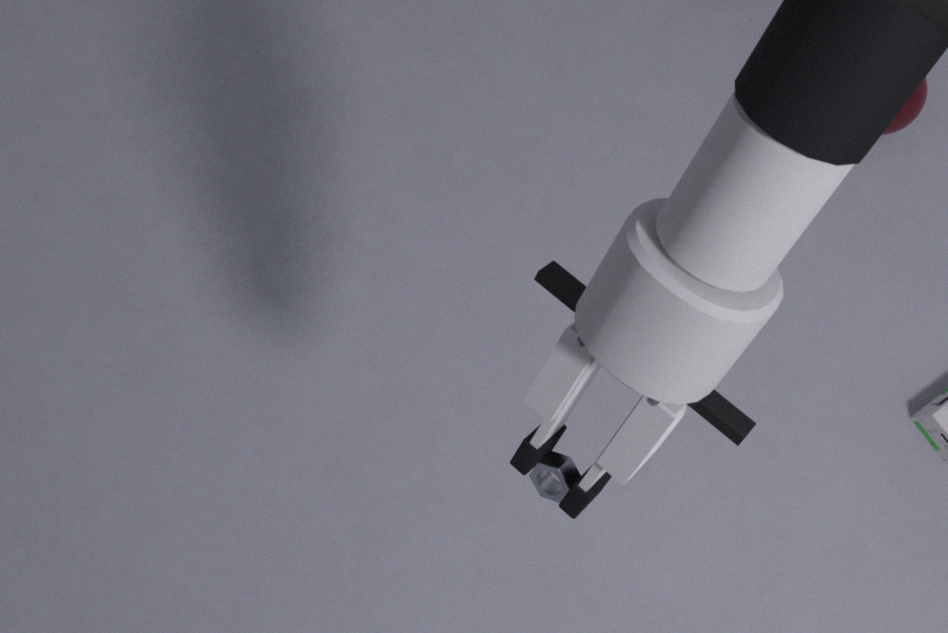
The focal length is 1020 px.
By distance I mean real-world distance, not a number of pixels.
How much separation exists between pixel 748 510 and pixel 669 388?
461 mm

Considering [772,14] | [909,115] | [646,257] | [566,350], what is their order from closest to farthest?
[646,257], [566,350], [909,115], [772,14]

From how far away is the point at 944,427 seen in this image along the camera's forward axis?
2.487 feet

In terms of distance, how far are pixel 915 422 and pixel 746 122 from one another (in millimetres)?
568

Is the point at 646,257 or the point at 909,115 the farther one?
the point at 909,115

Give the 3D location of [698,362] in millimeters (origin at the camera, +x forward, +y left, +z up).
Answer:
(356, -78, -16)

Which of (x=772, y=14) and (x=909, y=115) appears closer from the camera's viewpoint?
(x=909, y=115)

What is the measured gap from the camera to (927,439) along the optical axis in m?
0.794

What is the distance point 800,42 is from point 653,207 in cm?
9.2

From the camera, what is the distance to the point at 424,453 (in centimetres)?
79.2

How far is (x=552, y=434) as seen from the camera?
0.447 metres

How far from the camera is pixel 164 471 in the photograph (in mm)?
790

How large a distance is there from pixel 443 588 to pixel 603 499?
0.140 meters

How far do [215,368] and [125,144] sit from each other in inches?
7.92

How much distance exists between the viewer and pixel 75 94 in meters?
0.838

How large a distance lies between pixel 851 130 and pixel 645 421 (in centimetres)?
14.1

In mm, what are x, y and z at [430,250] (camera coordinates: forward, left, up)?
(818, 35, 53)

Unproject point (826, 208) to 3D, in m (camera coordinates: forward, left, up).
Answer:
(0.825, -0.286, 0.087)

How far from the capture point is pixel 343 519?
78.4cm

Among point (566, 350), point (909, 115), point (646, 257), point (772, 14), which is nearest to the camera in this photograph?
point (646, 257)

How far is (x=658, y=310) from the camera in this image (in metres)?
0.347

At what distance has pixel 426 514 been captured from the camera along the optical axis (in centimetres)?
78.5
